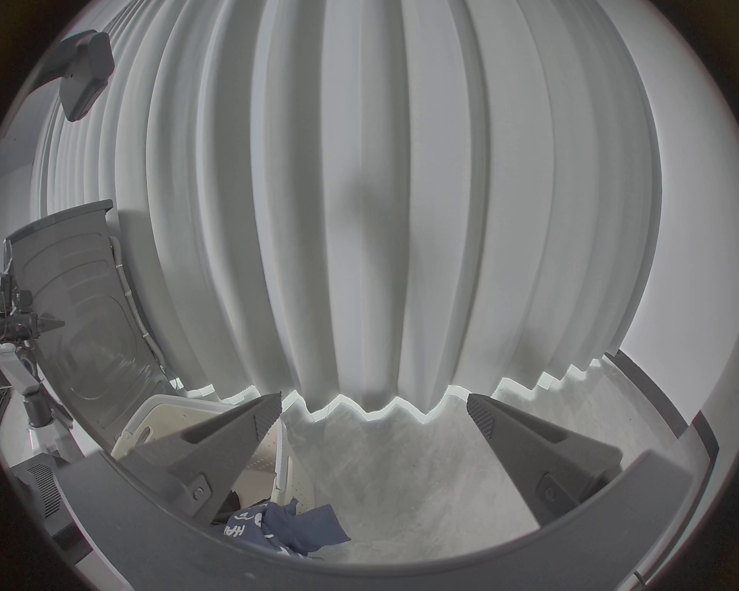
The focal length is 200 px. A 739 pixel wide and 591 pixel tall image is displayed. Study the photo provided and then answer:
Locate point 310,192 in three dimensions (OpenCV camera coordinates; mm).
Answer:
(-140, -245, 435)

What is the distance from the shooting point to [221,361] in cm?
62.6

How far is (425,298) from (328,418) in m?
0.542

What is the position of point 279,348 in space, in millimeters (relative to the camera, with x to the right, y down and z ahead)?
(-305, 177, 630)

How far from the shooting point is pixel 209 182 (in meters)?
0.356

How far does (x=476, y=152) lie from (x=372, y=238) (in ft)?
1.067

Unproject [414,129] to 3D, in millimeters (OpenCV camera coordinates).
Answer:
(106, -392, 384)

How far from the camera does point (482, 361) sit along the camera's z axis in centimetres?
62.1

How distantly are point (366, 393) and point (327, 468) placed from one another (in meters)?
0.272

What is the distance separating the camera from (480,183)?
1.383 feet

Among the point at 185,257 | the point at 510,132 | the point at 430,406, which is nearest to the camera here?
the point at 510,132

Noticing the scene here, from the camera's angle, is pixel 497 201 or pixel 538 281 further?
pixel 538 281

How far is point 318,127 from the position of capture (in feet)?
1.263

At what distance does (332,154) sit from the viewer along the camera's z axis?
0.404m

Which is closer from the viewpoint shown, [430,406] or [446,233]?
[446,233]

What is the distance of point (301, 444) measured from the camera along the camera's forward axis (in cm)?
54.7

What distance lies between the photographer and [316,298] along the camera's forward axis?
538mm

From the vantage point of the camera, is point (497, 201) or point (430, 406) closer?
point (497, 201)

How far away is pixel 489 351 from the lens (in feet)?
1.952

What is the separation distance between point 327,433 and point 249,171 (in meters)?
0.821

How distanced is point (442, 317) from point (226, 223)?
0.608 m

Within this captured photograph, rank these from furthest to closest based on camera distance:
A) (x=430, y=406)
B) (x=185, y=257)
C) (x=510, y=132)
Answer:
1. (x=430, y=406)
2. (x=185, y=257)
3. (x=510, y=132)

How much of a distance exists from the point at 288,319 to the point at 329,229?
0.257m
